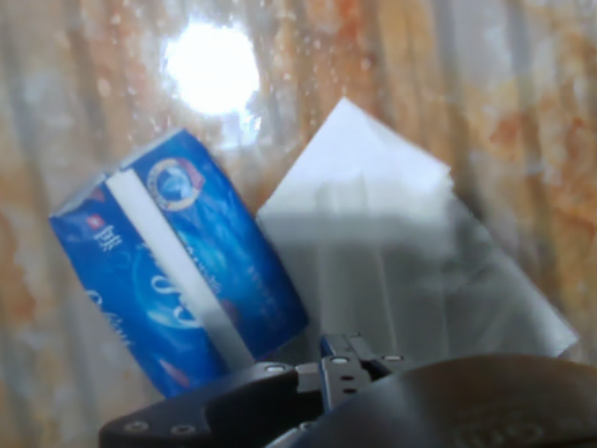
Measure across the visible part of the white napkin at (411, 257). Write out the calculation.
Real size ≈ 13.2 cm
Edge pixels: (307, 337), (469, 214)
Apparent size = √((469 − 307)² + (337 − 214)²) = 203 px
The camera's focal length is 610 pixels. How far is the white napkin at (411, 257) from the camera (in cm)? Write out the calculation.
Distance = focal length × real size / apparent size = 610 × 13.2 / 203 = 39.7 cm
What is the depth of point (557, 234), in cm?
40.2
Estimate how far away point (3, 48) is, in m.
0.385
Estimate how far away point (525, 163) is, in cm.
39.6
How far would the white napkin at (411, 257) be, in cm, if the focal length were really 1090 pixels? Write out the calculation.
Distance = focal length × real size / apparent size = 1090 × 13.2 / 203 = 70.9 cm
